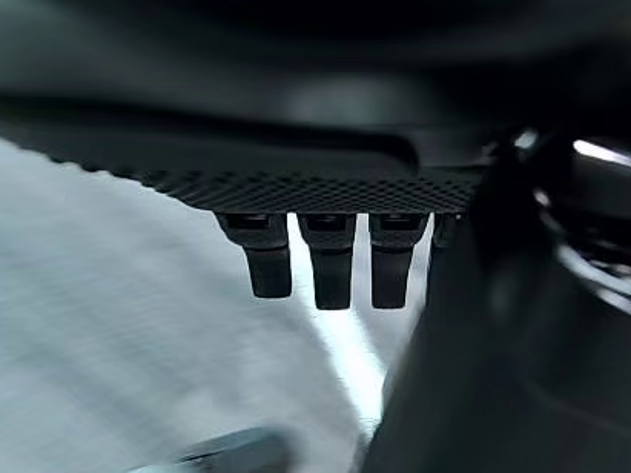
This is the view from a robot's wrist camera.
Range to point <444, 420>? 7.2 centimeters.
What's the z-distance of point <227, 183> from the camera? 8.1 centimeters.
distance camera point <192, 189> 8.5 centimeters.
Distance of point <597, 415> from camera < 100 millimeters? Yes.
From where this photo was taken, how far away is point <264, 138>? 6.5 centimeters.
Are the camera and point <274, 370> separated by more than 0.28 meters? Yes.
